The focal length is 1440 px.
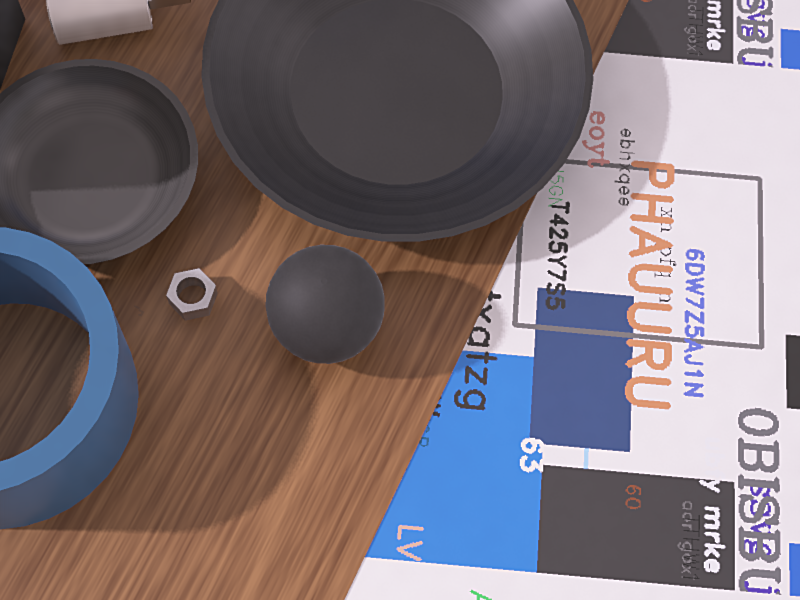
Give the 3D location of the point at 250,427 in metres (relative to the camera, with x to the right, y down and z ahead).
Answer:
(-0.054, 0.046, 0.521)

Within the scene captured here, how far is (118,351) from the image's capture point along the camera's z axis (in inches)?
18.87

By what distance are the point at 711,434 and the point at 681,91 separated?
5.65 inches

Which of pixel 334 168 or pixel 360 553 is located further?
pixel 334 168

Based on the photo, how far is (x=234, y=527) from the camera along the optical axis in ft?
1.663

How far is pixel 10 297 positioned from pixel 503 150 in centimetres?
19.4

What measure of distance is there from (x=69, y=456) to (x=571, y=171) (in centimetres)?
22.4

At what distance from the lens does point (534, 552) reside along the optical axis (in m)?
0.507

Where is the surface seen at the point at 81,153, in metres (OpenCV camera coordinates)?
(-0.123, -0.057, 0.555)

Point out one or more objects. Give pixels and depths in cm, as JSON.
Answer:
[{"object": "bowl", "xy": [94, 157], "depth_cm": 55.5}, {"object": "plate", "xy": [398, 107], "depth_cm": 56.7}]

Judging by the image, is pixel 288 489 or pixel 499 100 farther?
pixel 499 100

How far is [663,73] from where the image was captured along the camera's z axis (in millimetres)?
582

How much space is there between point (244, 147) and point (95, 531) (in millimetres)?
151

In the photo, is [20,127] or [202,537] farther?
[20,127]

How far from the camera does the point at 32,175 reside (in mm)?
551

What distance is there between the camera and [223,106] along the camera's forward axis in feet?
1.789

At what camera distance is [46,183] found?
21.65 inches

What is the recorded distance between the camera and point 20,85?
1.803ft
